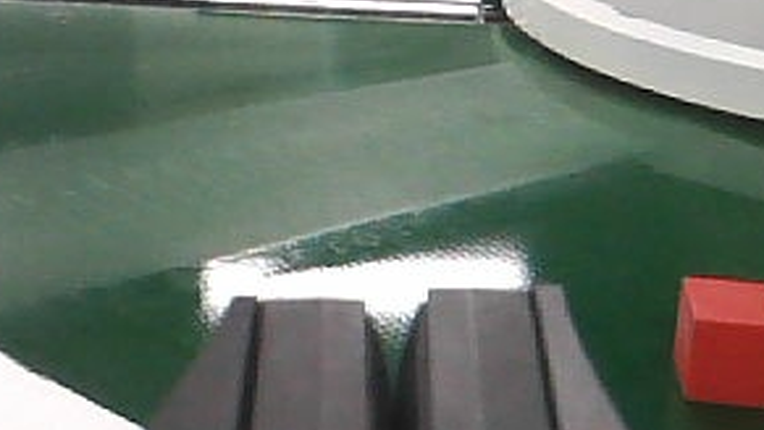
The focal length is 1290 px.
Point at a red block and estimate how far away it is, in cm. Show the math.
Pixel: (733, 329)
Edge pixels: (726, 402), (738, 282)
Size in pixels = sqrt((738 - 726)^2 + (402 - 282)^2) = 121 px
True size ≈ 4.7 cm
Depth = focal length * true size / size in pixels = 1290 * 4.7 / 121 = 50.1 cm
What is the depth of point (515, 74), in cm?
87.4
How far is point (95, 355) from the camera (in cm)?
50.3
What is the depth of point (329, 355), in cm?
10.4
